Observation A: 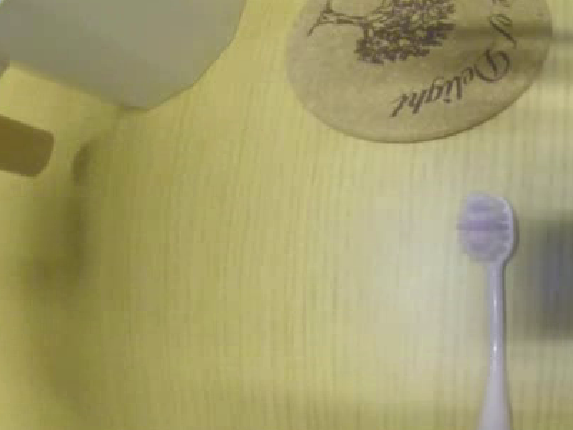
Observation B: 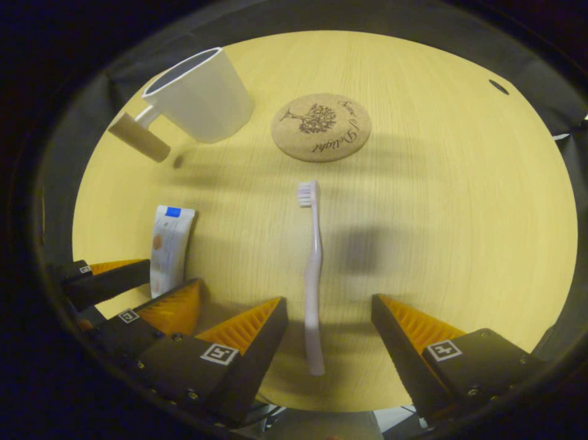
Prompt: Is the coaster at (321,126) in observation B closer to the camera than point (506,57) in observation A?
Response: No.

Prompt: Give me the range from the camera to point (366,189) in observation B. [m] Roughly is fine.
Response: 0.14

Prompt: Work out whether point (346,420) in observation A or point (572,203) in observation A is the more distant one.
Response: point (346,420) in observation A

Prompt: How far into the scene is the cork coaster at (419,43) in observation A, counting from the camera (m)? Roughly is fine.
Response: 0.14

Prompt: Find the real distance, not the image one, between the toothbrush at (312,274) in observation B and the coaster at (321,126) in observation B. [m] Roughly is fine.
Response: 0.14

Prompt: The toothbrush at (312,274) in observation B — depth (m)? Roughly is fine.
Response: 0.14

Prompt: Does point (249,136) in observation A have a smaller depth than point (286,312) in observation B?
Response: No.

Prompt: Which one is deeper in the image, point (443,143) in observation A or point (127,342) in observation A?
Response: point (127,342) in observation A

